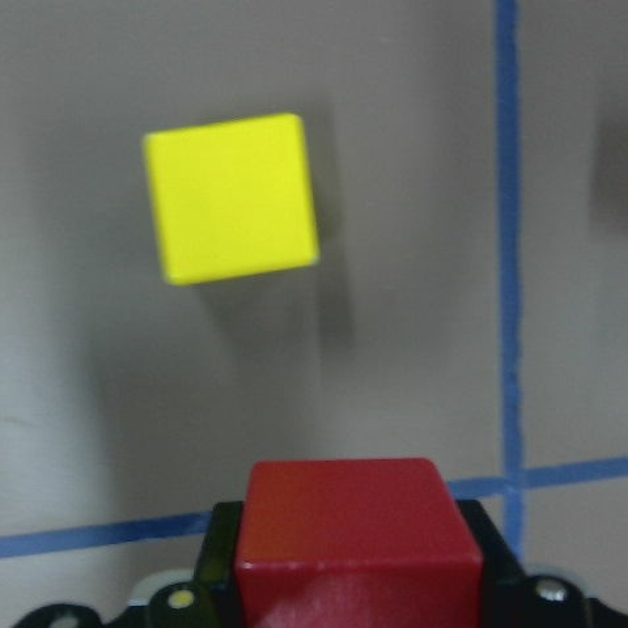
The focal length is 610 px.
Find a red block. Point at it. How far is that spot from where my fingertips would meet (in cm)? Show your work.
Where the fingertips would meet: at (344, 533), depth ≈ 16.0 cm
Red block: at (353, 543), depth ≈ 12.6 cm
Forward = object depth − fingertip depth = 12.6 − 16.0 = -3.4 cm
Right of the fingertips ≈ -0.1 cm
Down from the fingertips ≈ -1.0 cm
Total distance = √(forward² + right² + down²) = √((-3.4)² + (-0.1)² + (-1.0)²) = 3.5 cm
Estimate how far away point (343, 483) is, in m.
0.148
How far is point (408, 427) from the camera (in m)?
0.256
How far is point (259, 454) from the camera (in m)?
0.253
